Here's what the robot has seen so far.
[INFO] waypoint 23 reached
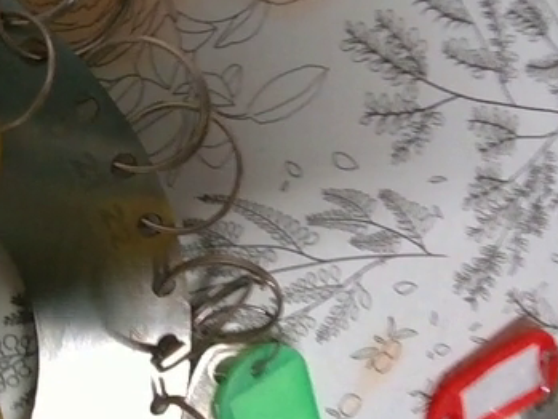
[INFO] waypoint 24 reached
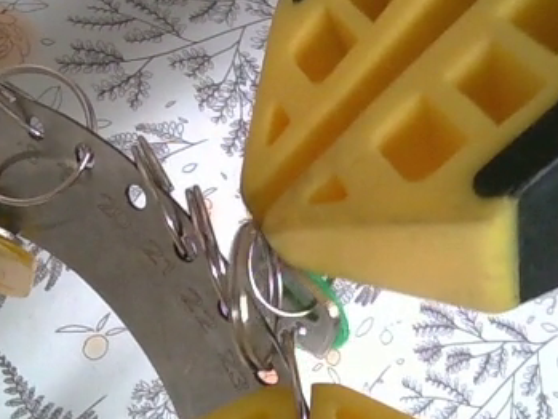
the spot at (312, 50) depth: 10.1cm
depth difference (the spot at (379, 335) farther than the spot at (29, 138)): 15.9cm
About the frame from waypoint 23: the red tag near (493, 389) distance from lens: 17.4cm
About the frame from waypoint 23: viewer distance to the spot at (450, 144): 15.2cm
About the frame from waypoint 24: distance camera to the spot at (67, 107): 23.0cm
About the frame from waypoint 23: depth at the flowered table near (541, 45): 16.5cm
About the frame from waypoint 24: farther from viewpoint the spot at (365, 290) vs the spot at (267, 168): The spot at (365, 290)
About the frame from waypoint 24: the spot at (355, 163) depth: 8.8cm
